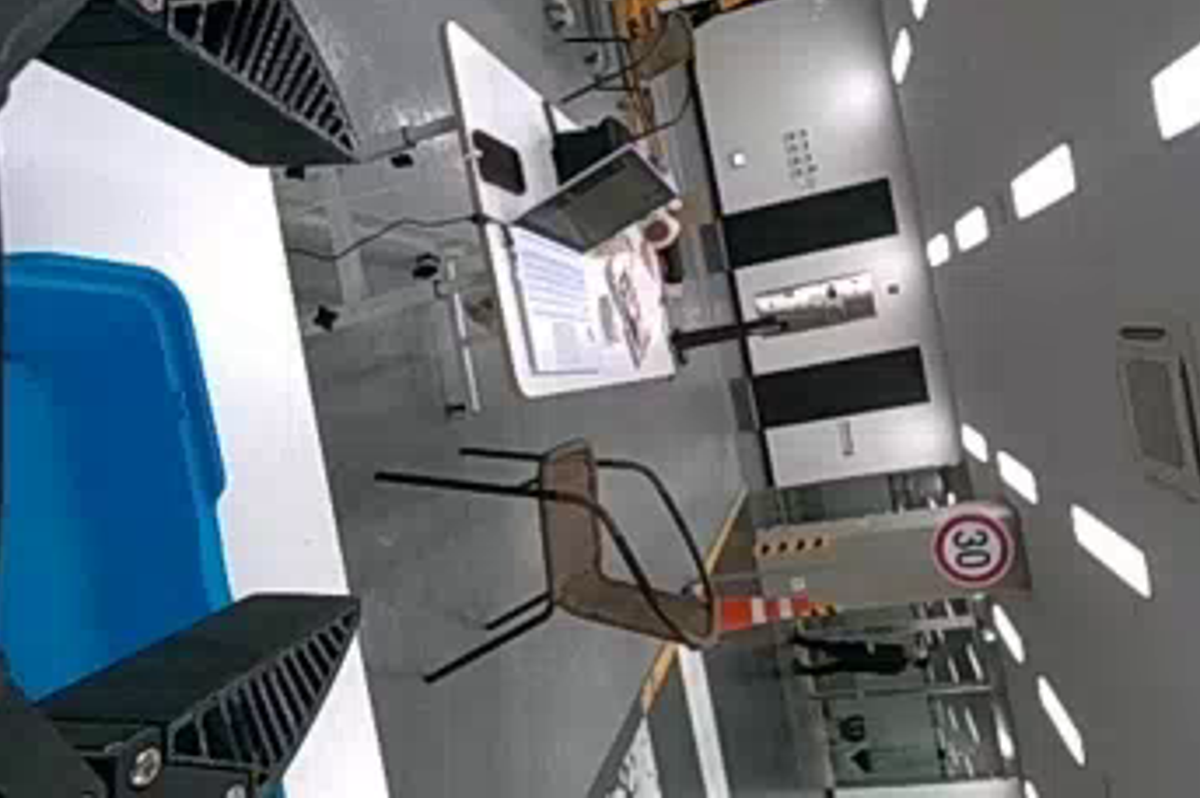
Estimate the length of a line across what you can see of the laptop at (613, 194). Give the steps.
Physical span: about 22.0 cm
Endpoints: (549, 238), (654, 168)
Apparent span = sqrt((654 - 549)^2 + (238 - 168)^2) = 126 px
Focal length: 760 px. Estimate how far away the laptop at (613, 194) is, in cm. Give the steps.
Distance from the camera = focal length * physical span / apparent span = 760 * 22.0 / 126 = 132.7 cm
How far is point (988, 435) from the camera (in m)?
7.935
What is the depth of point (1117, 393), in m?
4.333
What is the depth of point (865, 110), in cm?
847.7
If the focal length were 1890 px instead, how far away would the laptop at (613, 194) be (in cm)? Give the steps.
Distance from the camera = focal length * physical span / apparent span = 1890 * 22.0 / 126 = 330.0 cm
